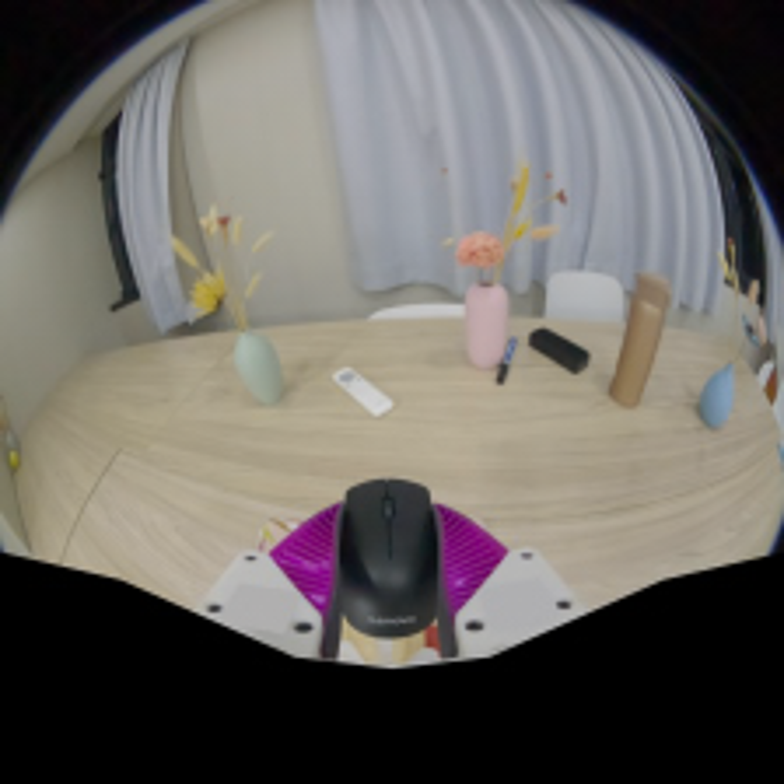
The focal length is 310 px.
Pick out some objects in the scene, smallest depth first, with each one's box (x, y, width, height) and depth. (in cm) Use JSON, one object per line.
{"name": "yellow dried flower", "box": [172, 234, 28, 36], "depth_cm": 29.2}
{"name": "brown cylinder", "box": [609, 273, 63, 133], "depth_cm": 34.9}
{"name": "pink flower", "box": [455, 231, 49, 39], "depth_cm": 36.0}
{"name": "yellow dried flower", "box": [192, 273, 36, 42], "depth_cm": 36.9}
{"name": "pink vase", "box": [466, 284, 42, 84], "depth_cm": 43.5}
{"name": "light green vase", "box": [234, 332, 50, 74], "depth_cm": 43.7}
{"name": "black case", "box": [528, 329, 60, 45], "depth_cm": 50.1}
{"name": "white remote control", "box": [332, 368, 60, 48], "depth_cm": 50.4}
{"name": "white chair", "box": [546, 270, 77, 52], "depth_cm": 88.6}

